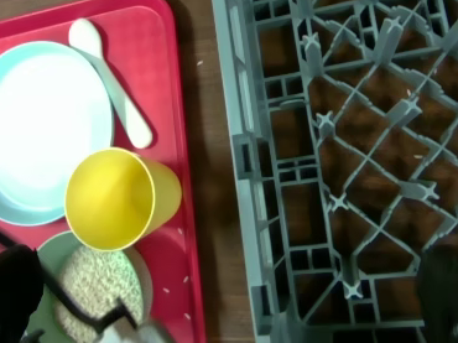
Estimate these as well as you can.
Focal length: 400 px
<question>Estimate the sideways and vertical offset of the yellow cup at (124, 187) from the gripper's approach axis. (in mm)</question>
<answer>Left: 93 millimetres and down: 137 millimetres.</answer>
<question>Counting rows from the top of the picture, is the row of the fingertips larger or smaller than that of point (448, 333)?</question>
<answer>Smaller.</answer>
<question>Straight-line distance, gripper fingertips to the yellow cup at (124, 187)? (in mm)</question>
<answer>Roughly 286 millimetres.</answer>
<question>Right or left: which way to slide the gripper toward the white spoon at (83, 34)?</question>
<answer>Left.</answer>
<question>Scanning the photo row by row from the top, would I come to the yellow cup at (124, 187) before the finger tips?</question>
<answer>Yes.</answer>
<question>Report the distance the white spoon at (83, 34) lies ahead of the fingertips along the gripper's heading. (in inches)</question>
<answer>Roughly 13.1 inches.</answer>
